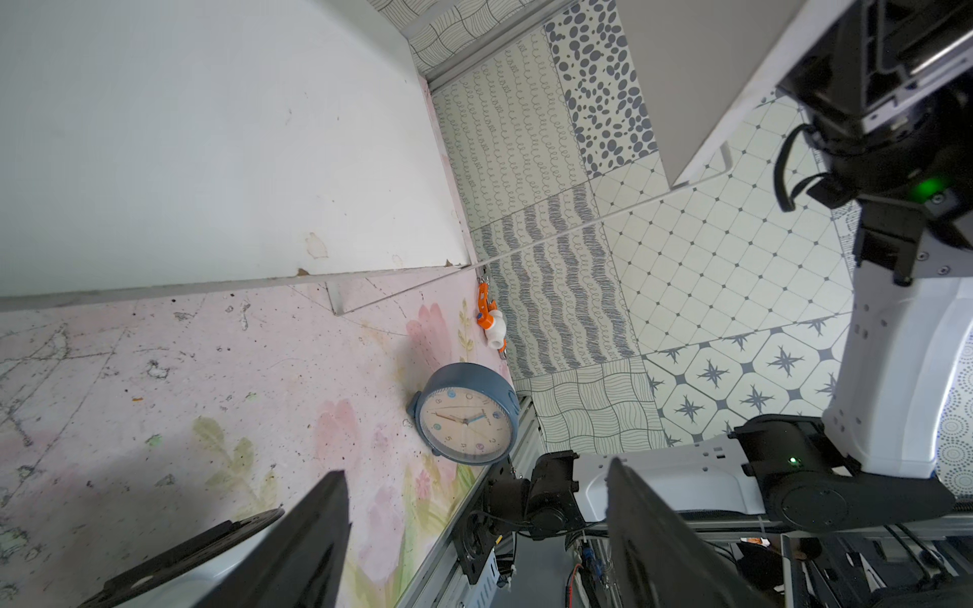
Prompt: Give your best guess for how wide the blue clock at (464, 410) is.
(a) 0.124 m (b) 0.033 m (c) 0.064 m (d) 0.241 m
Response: a

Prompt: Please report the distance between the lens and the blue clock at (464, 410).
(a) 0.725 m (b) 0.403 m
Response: b

